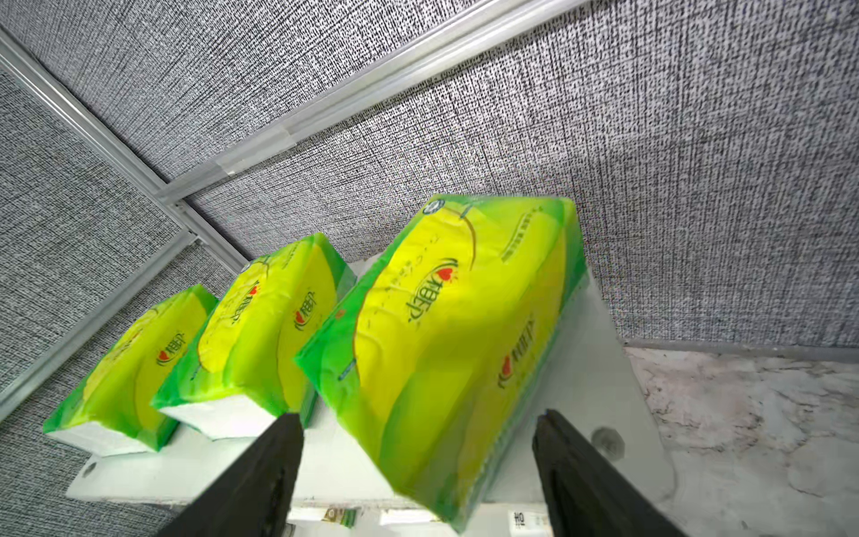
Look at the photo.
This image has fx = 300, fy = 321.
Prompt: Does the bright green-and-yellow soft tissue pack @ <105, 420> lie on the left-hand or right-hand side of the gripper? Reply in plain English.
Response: To grasp the bright green-and-yellow soft tissue pack @ <105, 420>, the jaws have to slide left.

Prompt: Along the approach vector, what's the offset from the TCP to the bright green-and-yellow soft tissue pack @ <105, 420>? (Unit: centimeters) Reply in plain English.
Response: The approach-axis offset between the TCP and the bright green-and-yellow soft tissue pack @ <105, 420> is 9.3 centimeters.

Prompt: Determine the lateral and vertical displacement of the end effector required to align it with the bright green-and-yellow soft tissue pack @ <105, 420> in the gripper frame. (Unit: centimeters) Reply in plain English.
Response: To center the bright green-and-yellow soft tissue pack @ <105, 420> on the tool axis, the gripper moves 24.5 centimeters to the left and 12.1 centimeters down.

